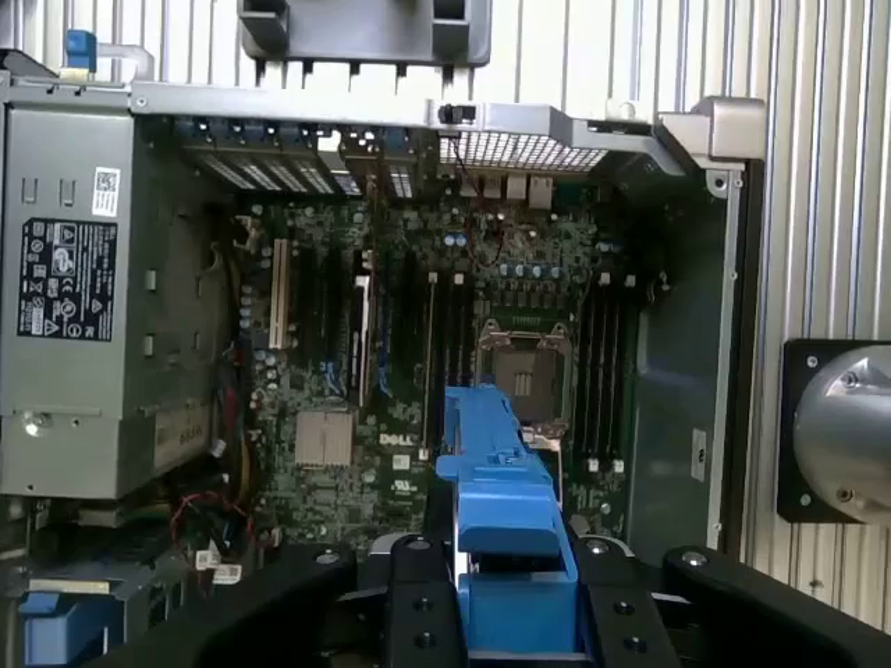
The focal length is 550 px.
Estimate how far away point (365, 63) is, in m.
0.461
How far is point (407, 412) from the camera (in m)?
0.450
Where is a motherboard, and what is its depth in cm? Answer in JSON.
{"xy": [372, 306], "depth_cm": 38.4}
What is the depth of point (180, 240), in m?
0.357
